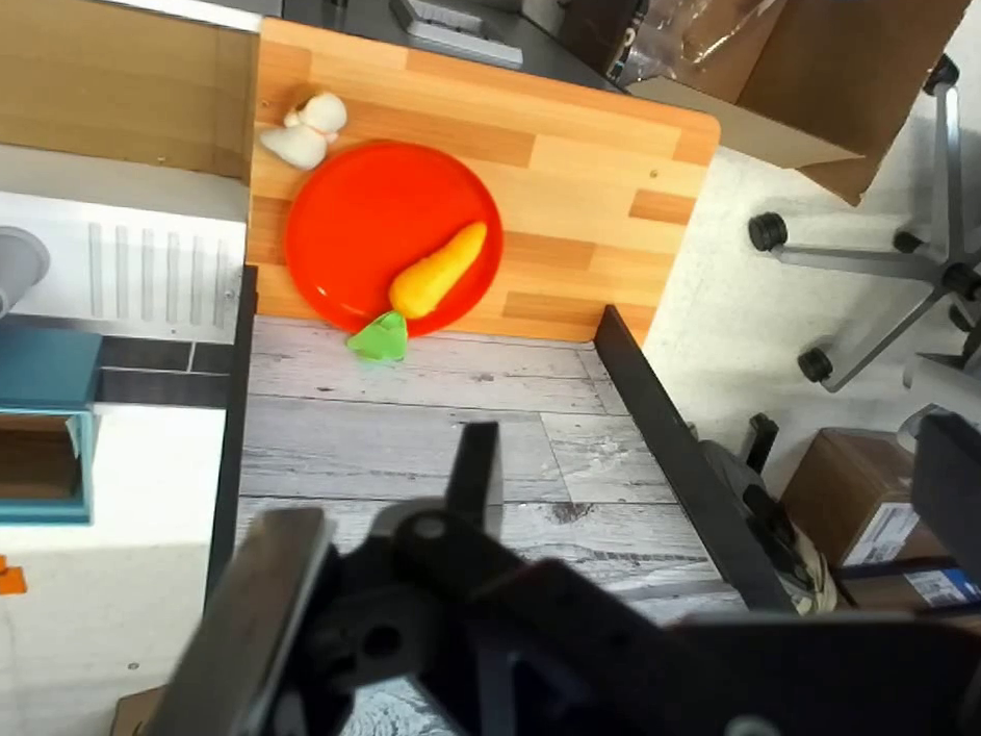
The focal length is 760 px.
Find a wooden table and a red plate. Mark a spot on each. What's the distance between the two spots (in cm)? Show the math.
Wooden table: pixel (592, 174), depth ≈ 68.5 cm
Red plate: pixel (363, 211), depth ≈ 64.5 cm
Gap across the image ≈ 19.8 cm
Depth gap = 68.5 - 64.5 = 4.0 cm
Distance = √(gap across the image² + depth gap²) = √(19.8² + 4.0²) = 20.2 cm
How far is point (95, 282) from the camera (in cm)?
62.5
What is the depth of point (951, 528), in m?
0.147
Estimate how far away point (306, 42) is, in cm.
57.2
